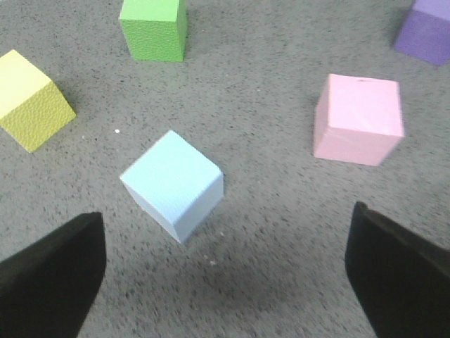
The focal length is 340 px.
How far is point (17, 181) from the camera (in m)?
0.341
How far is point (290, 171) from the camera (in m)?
0.344
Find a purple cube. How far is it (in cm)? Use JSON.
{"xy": [424, 36], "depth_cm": 38.5}
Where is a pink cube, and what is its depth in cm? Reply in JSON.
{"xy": [358, 128], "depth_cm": 29.7}
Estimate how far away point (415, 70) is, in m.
0.404
